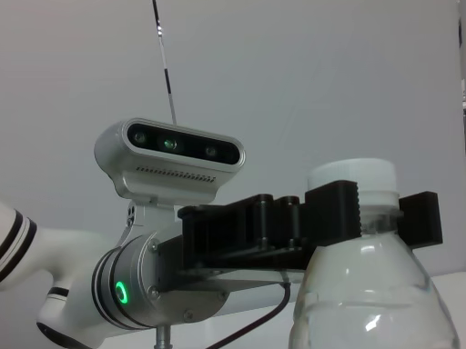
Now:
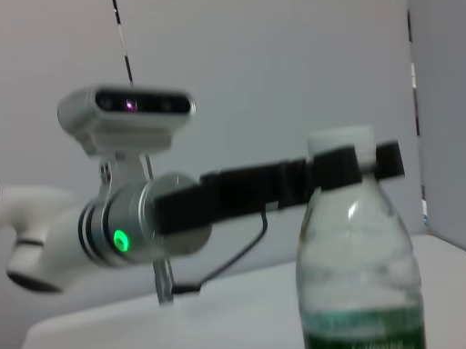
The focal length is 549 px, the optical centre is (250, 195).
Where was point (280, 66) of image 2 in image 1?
[324, 92]
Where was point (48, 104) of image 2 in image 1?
[88, 126]
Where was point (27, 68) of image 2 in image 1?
[69, 89]
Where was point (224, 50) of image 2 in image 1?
[267, 74]
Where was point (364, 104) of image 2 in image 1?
[411, 133]
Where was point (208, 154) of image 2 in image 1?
[247, 180]
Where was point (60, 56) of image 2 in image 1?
[102, 78]
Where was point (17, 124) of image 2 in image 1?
[57, 145]
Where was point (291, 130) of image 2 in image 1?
[333, 157]
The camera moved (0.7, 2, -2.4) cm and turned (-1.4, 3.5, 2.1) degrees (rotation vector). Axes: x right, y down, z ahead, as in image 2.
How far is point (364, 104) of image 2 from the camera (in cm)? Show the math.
Match in image 1: (411, 133)
Lens distortion: small
Without the rotation = (411, 133) rotated by (1.4, -3.5, -2.1) degrees = (373, 115)
Parallax in y = 115 − 104 = 11 px
Pixels from centre = 115 − 195 = -80 px
Depth = (focal length × move down − pixels from centre × move ahead) ÷ parallax = (549 × 2 − (-80) × (-2.4)) ÷ 11 = (1098 − 192) ÷ 11 = 906 ÷ 11 = 82.4 cm
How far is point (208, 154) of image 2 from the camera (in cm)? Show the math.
Match in image 1: (247, 180)
Lens distortion: small
Without the rotation = (247, 180) rotated by (1.4, -3.5, -2.1) degrees = (213, 167)
Parallax in y = 167 − 154 = 13 px
Pixels from centre = 167 − 195 = -28 px
Depth = (focal length × move down − pixels from centre × move ahead) ÷ parallax = (549 × 2 − (-28) × (-2.4)) ÷ 13 = (1098 − 67.2) ÷ 13 = 1030.8 ÷ 13 = 79.3 cm
